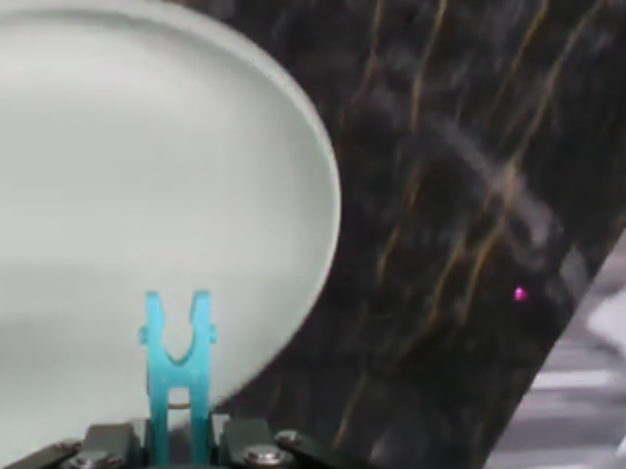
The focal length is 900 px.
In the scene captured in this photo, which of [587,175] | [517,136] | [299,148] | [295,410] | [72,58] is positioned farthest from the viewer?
[295,410]

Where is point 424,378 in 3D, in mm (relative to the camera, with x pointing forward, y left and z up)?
(438, -51, -67)

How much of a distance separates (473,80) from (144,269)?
13.7 cm

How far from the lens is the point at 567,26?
327mm

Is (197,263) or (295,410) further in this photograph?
(295,410)

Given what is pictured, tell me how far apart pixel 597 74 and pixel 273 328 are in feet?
0.50

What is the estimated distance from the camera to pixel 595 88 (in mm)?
352

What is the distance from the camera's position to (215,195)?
31.3 centimetres

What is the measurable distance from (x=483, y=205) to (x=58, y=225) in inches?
6.75

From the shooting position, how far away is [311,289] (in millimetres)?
322

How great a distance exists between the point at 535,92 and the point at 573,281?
11.7 cm

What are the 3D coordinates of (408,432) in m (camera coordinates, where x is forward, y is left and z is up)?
(0.463, -0.046, -0.098)

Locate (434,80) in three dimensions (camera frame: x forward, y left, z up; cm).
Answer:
(32.2, -4.2, 5.4)

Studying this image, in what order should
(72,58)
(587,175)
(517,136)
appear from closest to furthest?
(72,58)
(517,136)
(587,175)

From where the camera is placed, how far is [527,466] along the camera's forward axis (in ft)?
1.72

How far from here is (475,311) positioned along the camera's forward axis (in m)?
0.42

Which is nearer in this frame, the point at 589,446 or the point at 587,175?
the point at 587,175

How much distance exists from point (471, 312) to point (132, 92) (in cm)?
20.6

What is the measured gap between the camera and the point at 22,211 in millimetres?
292

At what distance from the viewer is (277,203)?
314 mm

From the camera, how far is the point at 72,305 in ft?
1.07

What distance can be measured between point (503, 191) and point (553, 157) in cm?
2.3

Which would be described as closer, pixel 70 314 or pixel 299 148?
pixel 299 148
